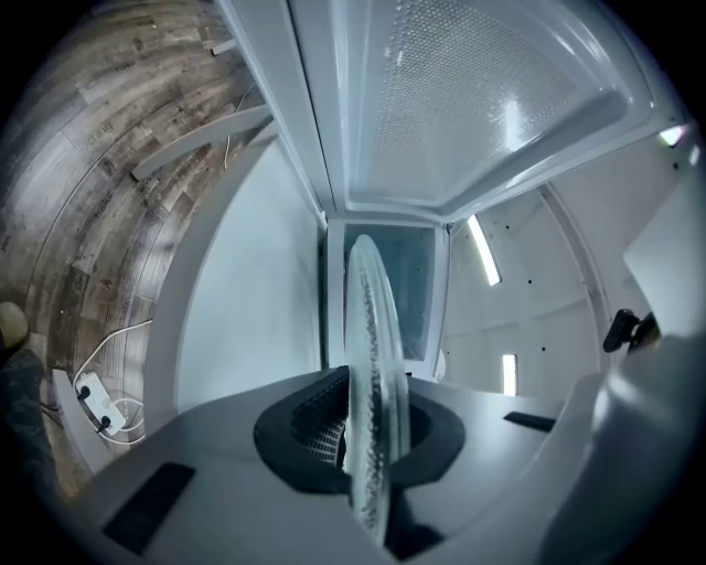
distance camera to the point at x=474, y=263 ... 120.9in
distance camera to the point at x=470, y=248 ... 125.3in
distance camera to the point at x=416, y=256 ... 16.8in
